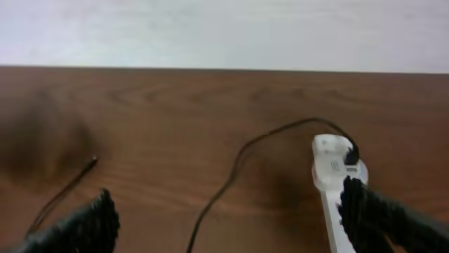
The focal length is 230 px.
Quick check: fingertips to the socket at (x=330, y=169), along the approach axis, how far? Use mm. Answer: Estimated 192 mm.
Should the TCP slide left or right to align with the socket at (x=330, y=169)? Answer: It's right for the socket at (x=330, y=169).
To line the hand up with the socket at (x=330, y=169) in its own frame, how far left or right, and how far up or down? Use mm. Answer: It's 150 mm to the right and 117 mm down.
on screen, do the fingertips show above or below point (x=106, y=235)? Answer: The fingertips appear above point (x=106, y=235) in the photo.
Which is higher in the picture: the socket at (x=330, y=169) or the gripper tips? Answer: The socket at (x=330, y=169) is higher in the picture.
